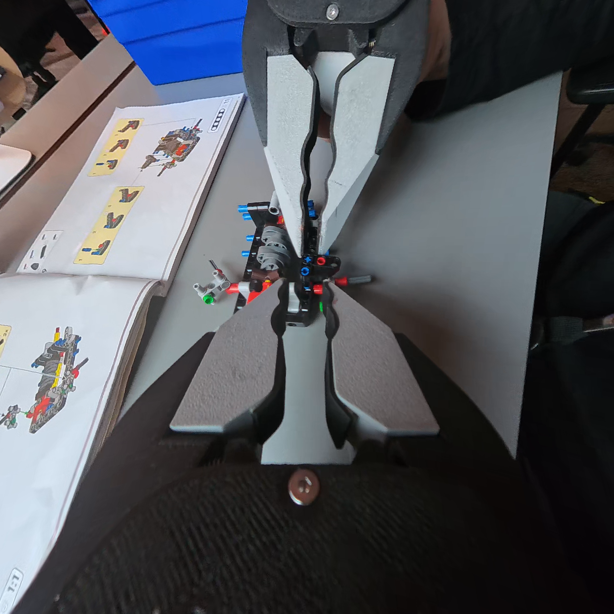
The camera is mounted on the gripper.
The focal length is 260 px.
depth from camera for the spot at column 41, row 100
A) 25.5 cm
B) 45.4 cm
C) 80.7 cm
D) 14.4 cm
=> B
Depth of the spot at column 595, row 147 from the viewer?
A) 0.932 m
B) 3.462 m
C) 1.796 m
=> A
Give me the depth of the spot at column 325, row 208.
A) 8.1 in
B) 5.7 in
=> B
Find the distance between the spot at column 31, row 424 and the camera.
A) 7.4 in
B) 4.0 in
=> A
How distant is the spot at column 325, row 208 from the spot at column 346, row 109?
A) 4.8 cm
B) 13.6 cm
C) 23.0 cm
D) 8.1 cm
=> A
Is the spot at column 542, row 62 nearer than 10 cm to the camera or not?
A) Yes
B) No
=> B
